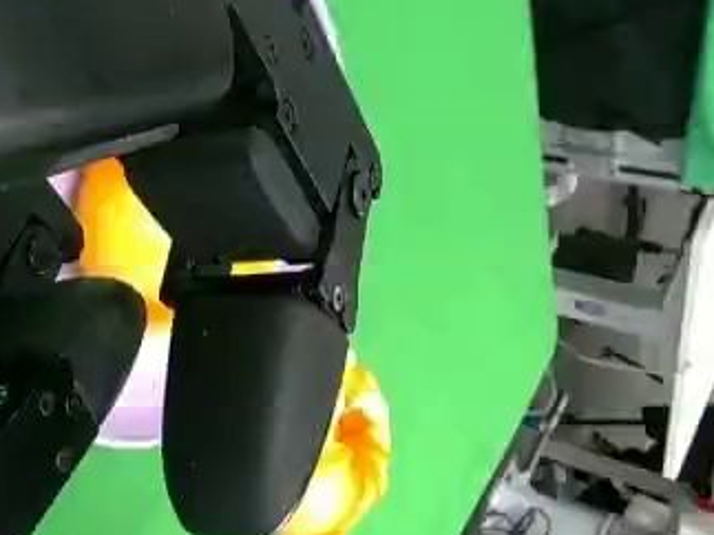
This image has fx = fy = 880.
Q1. How far does the spot at (659, 164) lie from the point of view of this shot?
A1. Relative to the camera, the spot at (659, 164) sits at a depth of 108.6 centimeters.

Q2. For the spot at (544, 522) and the spot at (418, 144), whose distance to the camera is larger?
A2. Looking at the spot at (544, 522) and the spot at (418, 144), the one further back is the spot at (544, 522).

Q3. The spot at (675, 18) or the spot at (555, 469): which one is farther away from the camera?
A3. Out of the spot at (675, 18) and the spot at (555, 469), the one further from the camera is the spot at (555, 469).

Q4. How far would I have to move to get from the spot at (555, 469) to the spot at (416, 317) in a straight line?
A4. The distance of the spot at (555, 469) from the spot at (416, 317) is about 316.6 centimeters.

Q5. How far off is the spot at (485, 58) from whoever took this picture?
A5. The range from the camera to the spot at (485, 58) is 60.1 centimeters.

